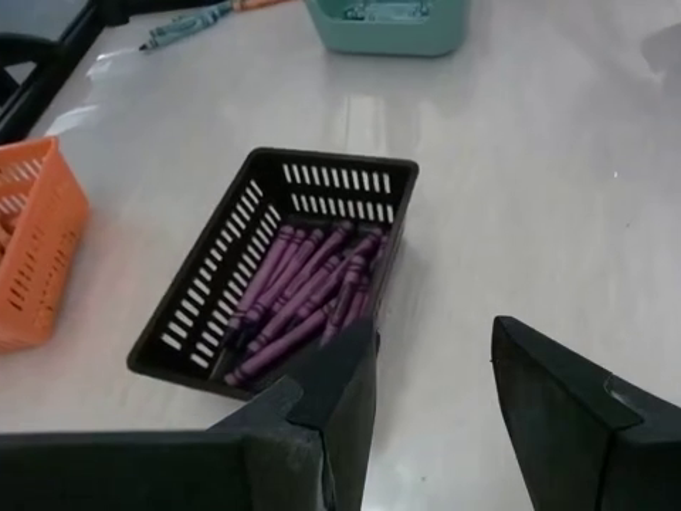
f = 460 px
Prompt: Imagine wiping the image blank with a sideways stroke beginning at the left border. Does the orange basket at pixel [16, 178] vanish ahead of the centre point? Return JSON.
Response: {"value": "yes"}

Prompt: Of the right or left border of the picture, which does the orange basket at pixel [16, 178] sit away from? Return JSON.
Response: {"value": "right"}

